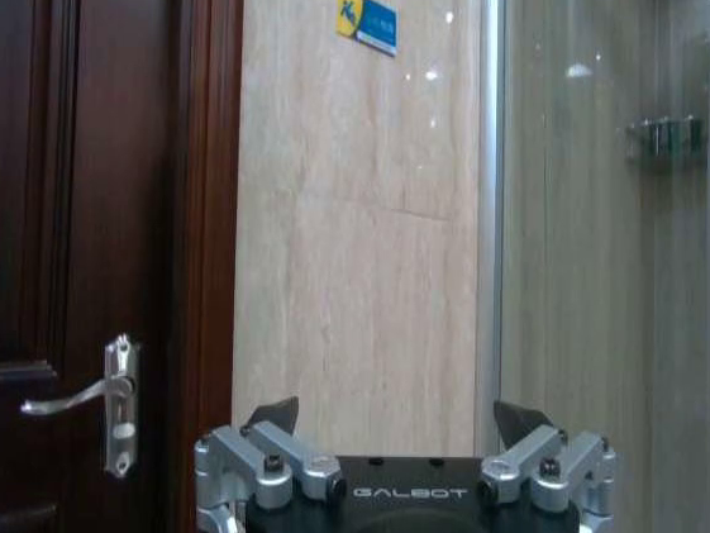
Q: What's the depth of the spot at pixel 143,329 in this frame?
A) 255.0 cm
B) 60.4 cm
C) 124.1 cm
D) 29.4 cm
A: B
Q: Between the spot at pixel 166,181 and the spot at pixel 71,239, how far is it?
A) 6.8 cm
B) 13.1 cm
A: B
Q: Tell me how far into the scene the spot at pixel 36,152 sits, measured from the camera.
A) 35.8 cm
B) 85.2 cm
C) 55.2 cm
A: C
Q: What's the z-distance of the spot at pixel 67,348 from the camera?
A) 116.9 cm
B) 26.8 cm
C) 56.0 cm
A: C
